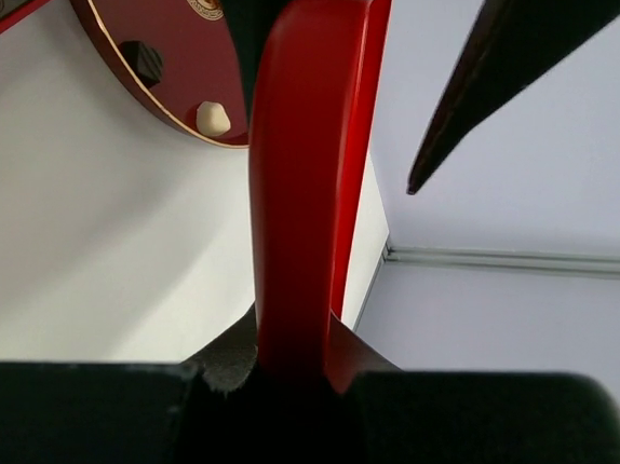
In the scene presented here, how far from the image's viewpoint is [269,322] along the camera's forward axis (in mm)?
70

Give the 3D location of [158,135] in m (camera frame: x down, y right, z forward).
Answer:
(-0.078, -0.122, 0.336)

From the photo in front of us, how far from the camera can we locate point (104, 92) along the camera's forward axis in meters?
0.292

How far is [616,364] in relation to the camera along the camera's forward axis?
63.8cm

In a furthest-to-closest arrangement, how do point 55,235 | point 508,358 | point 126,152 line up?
point 508,358 > point 126,152 > point 55,235

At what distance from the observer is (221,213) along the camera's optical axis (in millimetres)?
409

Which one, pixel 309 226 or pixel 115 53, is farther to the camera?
pixel 115 53

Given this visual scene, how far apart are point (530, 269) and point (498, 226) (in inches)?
4.18

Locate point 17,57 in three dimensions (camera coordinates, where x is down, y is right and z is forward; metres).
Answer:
(-0.102, -0.171, 0.242)

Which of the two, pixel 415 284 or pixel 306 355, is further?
pixel 415 284

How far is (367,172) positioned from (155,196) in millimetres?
492

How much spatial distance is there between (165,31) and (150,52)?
0.136 feet

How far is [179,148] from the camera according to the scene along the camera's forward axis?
357 mm

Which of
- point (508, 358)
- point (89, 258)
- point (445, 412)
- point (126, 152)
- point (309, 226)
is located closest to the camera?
point (445, 412)

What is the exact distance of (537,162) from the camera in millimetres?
685

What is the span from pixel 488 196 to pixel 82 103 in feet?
2.221

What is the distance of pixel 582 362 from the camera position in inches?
25.78

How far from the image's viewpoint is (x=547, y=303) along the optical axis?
2.448 ft

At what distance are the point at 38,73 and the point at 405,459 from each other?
0.994 feet

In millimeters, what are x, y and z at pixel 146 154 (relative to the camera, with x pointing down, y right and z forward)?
(-60, -128, 326)

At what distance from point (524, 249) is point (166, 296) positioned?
70.2cm

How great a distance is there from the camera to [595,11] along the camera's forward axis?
0.263ft

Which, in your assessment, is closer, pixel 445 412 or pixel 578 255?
pixel 445 412
